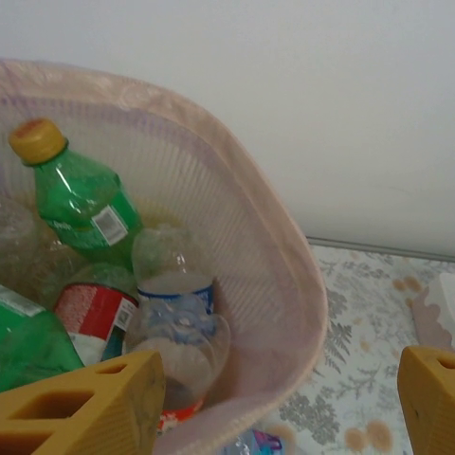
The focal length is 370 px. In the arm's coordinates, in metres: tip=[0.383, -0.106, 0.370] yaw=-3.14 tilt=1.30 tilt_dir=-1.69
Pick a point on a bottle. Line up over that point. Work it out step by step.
Bottle: pixel (82, 201)
Where the gripper would land: (212, 446)
Offset right in the image ~ -0.101 m
Offset up in the image ~ 0.164 m
Image right, in the arm's axes = (cos(yaw), sin(yaw)) = (cos(-3.14), sin(-3.14)) = (-1.000, -0.002)
Image up, in the arm's axes = (-sin(yaw), cos(yaw)) = (0.002, -1.000)
Move = offset right * image right + offset up * image up = -0.101 * (-1.000, -0.002) + 0.164 * (0.002, -1.000) = (0.101, -0.164) m
Target = tip + move = (0.383, -0.106) + (0.101, -0.164) = (0.484, -0.270) m
Length of the move = sqrt(0.101**2 + (-0.164)**2) = 0.193 m
Lined up before the move (within 0.02 m)? 0.193 >= 0.02, so no
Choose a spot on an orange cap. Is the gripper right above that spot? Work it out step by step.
Orange cap: pixel (36, 141)
Where the gripper would land: (212, 446)
Offset right in the image ~ -0.133 m
Offset up in the image ~ 0.168 m
Image right, in the arm's axes = (cos(yaw), sin(yaw)) = (cos(-3.14), sin(-3.14)) = (-1.000, -0.002)
Image up, in the arm's axes = (-sin(yaw), cos(yaw)) = (0.002, -1.000)
Move = offset right * image right + offset up * image up = -0.133 * (-1.000, -0.002) + 0.168 * (0.002, -1.000) = (0.133, -0.168) m
Target = tip + move = (0.383, -0.106) + (0.133, -0.168) = (0.516, -0.274) m
Length of the move = sqrt(0.133**2 + (-0.168)**2) = 0.214 m
Lined up (within 0.02 m)? 0.214 >= 0.02, so no
